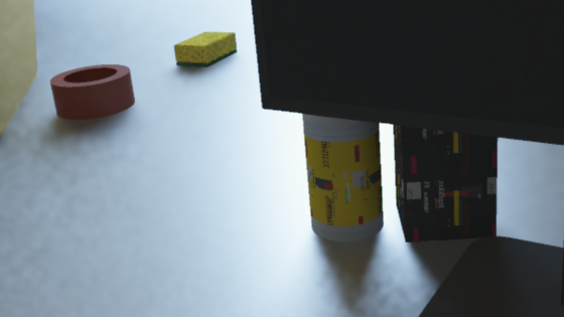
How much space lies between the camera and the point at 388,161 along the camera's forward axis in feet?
2.529

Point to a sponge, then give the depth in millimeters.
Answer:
[205, 48], 1187 millimeters

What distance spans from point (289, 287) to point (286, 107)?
140 mm

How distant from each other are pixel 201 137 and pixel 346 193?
330 mm

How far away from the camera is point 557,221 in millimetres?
620

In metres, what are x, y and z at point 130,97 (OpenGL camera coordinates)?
(-0.217, 0.088, -1.030)

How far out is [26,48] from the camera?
1138mm

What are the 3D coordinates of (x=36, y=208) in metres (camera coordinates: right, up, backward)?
(-0.250, -0.051, -0.739)

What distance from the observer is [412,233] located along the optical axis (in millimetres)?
607

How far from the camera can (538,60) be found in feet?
1.414

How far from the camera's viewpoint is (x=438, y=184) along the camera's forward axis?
58.8 cm

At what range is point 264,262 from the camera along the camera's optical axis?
1.976 feet

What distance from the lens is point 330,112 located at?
52.6cm

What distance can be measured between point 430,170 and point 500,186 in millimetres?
141
